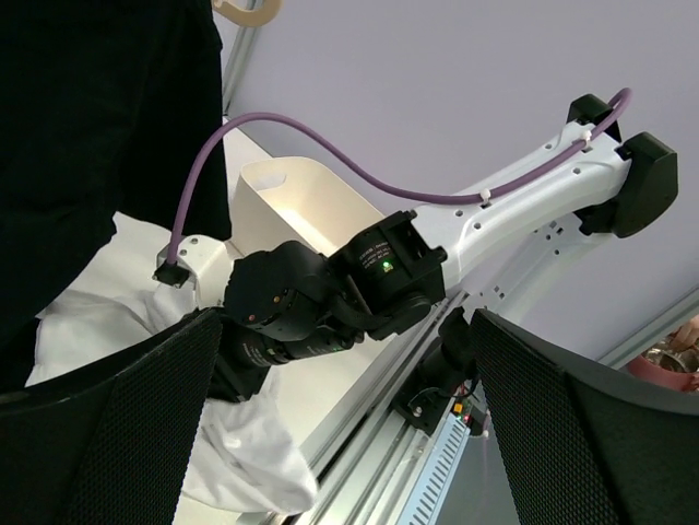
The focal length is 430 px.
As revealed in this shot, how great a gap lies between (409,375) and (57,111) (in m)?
0.522

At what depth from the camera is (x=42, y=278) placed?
12.50 inches

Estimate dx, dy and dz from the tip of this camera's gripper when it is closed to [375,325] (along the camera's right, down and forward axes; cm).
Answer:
(2.0, 2.6, 17.9)

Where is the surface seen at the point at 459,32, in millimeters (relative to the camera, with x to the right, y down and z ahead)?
(195, -421, 761)

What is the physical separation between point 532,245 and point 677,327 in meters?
0.469

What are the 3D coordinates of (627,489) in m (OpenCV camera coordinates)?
(0.045, 0.036, 0.069)

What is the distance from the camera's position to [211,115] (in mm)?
334

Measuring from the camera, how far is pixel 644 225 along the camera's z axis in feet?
1.316

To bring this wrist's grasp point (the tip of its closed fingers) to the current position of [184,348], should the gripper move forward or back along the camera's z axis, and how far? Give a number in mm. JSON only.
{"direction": "back", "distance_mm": 29}

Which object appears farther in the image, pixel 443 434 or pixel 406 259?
pixel 443 434

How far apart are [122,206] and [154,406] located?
0.354 m

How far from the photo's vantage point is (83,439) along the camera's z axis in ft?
0.246

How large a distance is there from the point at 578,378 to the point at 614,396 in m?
0.011

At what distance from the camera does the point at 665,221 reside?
2.294 ft

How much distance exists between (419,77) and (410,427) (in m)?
0.635

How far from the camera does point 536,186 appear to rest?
0.340 m

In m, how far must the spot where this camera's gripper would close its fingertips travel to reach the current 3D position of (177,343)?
0.057

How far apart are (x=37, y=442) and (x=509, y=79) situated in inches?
32.90

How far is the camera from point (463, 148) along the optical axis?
0.823 metres

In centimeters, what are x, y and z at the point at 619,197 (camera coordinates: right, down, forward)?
(23.7, -6.1, 37.1)

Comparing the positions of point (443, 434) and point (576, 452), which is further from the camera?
point (443, 434)

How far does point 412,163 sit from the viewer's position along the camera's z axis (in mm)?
884

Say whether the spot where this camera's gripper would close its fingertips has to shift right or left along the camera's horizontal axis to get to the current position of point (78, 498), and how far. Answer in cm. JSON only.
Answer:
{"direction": "left", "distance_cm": 4.6}

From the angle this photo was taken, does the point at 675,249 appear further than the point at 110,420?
Yes

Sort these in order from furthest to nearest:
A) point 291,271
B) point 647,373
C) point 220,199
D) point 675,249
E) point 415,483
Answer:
1. point 647,373
2. point 675,249
3. point 415,483
4. point 220,199
5. point 291,271

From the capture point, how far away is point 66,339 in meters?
0.426

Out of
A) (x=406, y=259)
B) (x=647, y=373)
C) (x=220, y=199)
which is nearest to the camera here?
(x=406, y=259)
